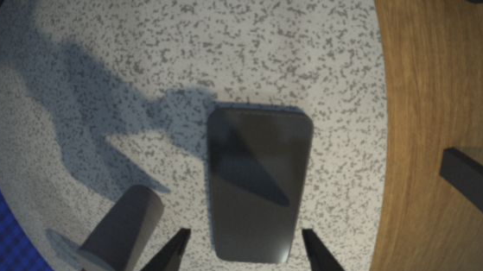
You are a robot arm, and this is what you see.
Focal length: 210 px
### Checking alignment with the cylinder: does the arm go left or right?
left

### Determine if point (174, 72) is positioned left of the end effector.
Yes.

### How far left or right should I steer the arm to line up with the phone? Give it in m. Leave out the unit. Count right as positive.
+0.008

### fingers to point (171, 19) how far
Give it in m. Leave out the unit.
0.154

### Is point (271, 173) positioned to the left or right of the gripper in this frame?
right

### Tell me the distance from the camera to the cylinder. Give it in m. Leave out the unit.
0.111

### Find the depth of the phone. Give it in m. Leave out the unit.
0.150

